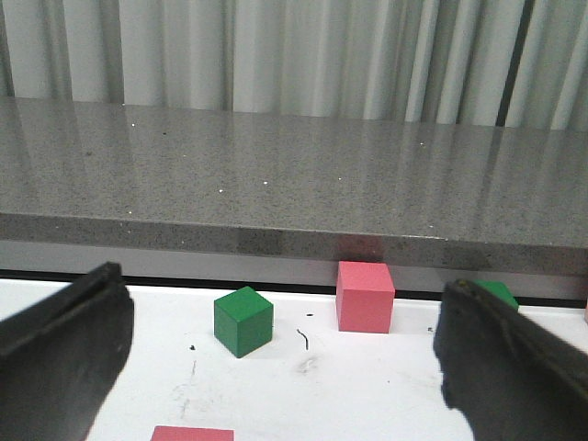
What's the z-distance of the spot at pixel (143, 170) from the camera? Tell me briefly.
727 mm or so.
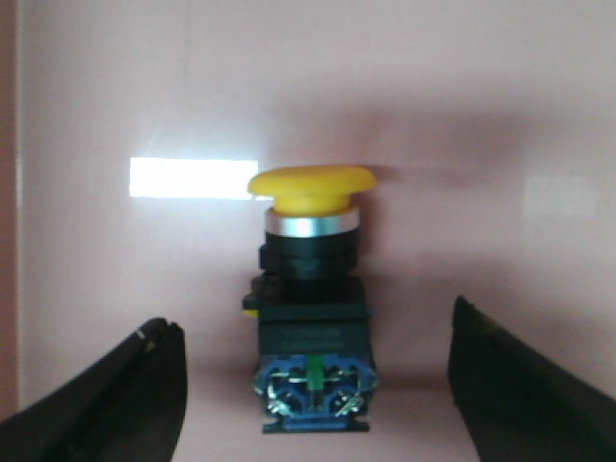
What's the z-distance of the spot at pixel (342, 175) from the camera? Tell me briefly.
130 mm or so.
